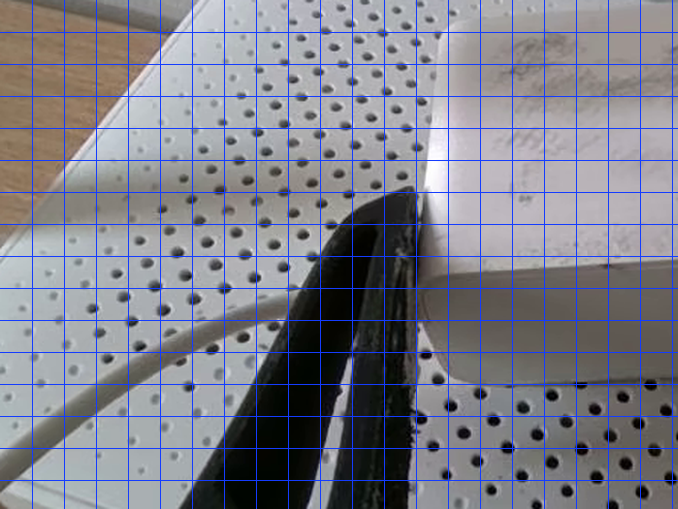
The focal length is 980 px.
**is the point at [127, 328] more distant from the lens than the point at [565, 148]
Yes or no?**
yes

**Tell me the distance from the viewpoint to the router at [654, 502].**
13 centimeters

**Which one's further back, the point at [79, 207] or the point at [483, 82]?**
the point at [79, 207]

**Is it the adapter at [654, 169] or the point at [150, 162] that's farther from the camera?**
the point at [150, 162]

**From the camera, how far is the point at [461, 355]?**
14 centimeters

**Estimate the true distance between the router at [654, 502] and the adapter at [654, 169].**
5 centimeters

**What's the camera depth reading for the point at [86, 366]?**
15 centimeters

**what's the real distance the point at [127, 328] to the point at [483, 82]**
6 centimeters

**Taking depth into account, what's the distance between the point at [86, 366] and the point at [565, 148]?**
8 centimeters

